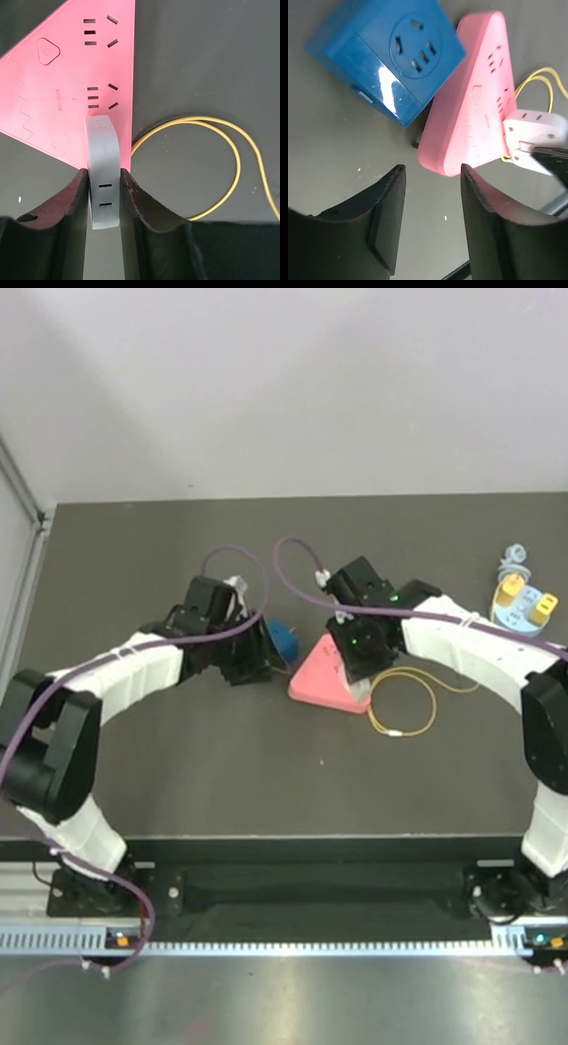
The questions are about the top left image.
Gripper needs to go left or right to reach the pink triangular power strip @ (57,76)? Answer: left
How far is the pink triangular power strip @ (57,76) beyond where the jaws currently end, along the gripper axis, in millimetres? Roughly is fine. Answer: about 49 mm
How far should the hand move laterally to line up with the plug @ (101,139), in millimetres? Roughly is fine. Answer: left: 1 mm
